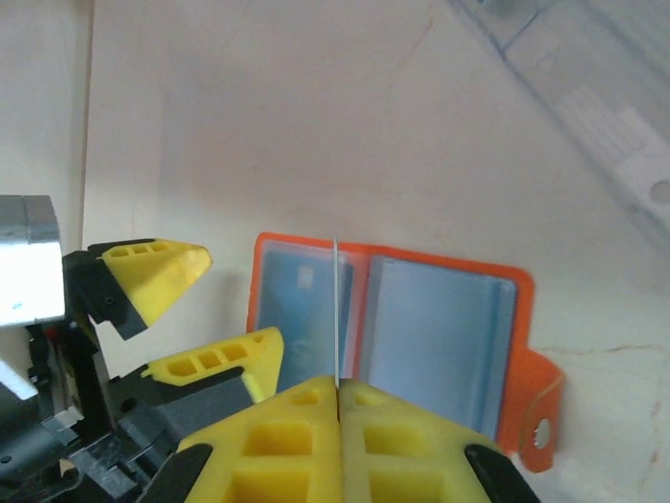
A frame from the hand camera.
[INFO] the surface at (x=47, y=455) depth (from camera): 17 centimetres
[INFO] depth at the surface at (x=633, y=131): 13 centimetres
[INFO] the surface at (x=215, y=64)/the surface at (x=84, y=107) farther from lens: the surface at (x=84, y=107)
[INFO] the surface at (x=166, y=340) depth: 39 centimetres
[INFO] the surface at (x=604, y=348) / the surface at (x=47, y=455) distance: 22 centimetres
